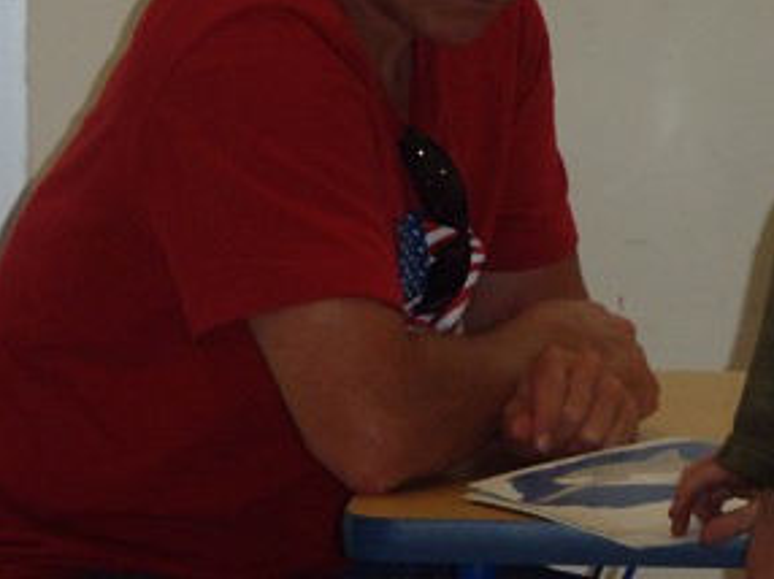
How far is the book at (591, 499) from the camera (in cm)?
271.1
